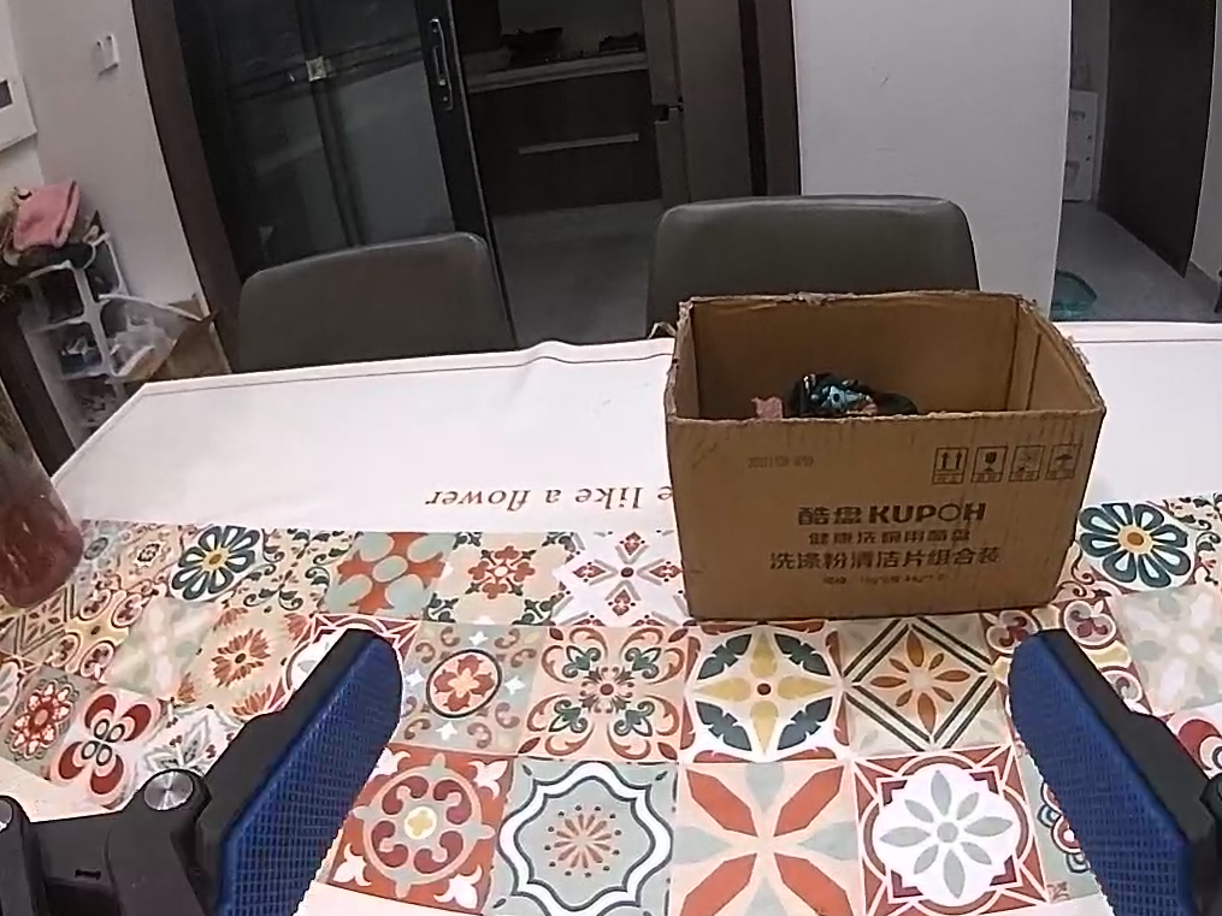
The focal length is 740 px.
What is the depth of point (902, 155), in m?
1.44
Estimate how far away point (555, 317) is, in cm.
255.6
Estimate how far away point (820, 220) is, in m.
0.80
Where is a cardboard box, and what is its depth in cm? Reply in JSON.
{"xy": [950, 506], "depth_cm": 38.1}
